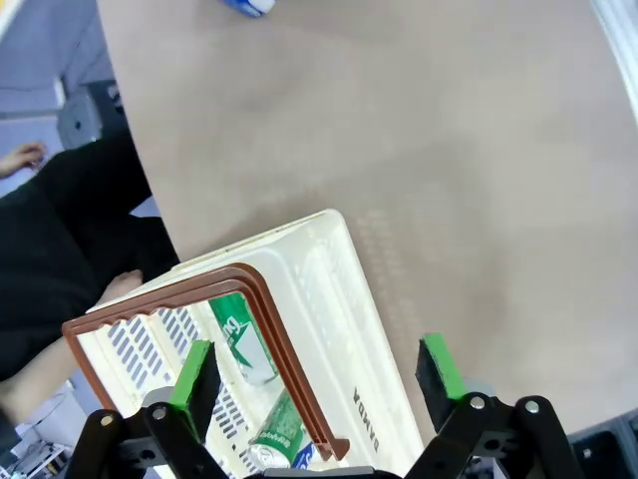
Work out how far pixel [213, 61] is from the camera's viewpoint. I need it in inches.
Close to 15.1 in.
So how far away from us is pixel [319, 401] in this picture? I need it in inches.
About 8.8 in from the camera.
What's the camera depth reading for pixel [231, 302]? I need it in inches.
16.1 in, roughly.
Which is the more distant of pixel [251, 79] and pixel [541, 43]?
Pixel [251, 79] is further away.
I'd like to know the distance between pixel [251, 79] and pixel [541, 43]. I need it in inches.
Close to 12.5 in.
